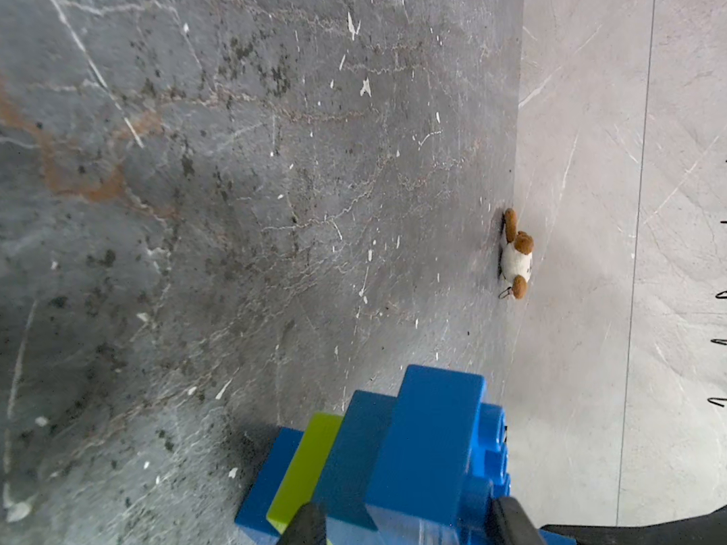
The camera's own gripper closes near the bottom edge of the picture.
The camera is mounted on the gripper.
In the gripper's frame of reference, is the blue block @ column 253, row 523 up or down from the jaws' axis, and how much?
39 millimetres down

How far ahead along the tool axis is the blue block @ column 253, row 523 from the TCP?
30 millimetres

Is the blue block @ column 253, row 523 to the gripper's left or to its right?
left

